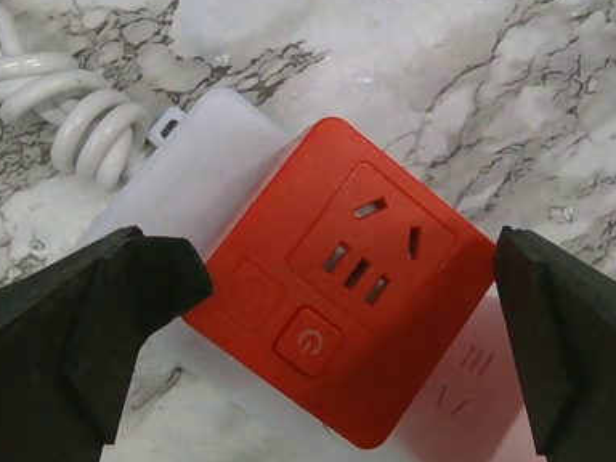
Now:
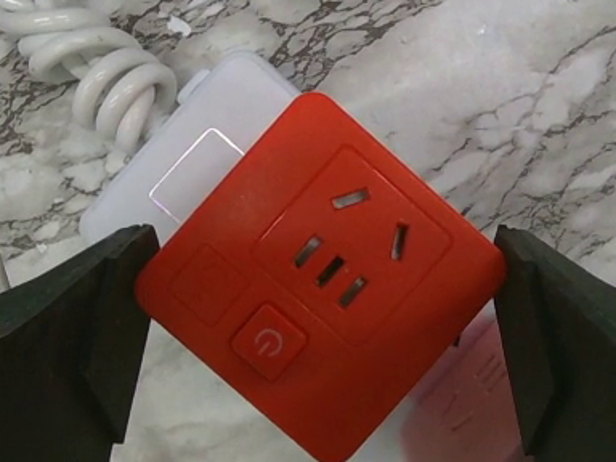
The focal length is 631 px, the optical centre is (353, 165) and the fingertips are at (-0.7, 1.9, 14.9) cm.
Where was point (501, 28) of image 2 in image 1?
[379, 75]
